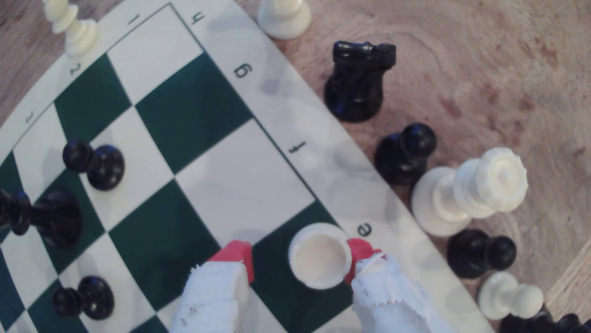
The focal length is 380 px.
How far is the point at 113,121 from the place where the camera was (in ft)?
0.45

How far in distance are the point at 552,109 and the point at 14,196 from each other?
0.23 metres

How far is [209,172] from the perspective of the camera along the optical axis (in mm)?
133

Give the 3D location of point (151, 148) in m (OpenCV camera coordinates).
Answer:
(-0.061, -0.010, 0.135)

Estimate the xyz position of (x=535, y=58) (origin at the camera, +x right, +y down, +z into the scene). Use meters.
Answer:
(0.109, -0.056, 0.145)

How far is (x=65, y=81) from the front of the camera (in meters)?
0.14

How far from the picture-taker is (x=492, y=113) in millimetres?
139

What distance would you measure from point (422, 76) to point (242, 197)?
0.273 ft

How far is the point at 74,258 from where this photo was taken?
0.13m

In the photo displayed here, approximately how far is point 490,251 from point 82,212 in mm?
152

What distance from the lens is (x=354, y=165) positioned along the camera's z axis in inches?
5.27

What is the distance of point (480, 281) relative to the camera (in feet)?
0.41

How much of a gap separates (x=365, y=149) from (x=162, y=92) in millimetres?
82

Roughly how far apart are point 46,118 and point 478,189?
0.18m

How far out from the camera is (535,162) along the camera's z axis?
0.14 meters

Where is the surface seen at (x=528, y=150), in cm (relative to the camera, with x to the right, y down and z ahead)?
(9.2, -1.0, 13.6)

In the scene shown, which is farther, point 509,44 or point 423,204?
point 509,44

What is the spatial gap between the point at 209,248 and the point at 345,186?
5.3 centimetres

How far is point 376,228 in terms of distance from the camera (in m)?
0.13
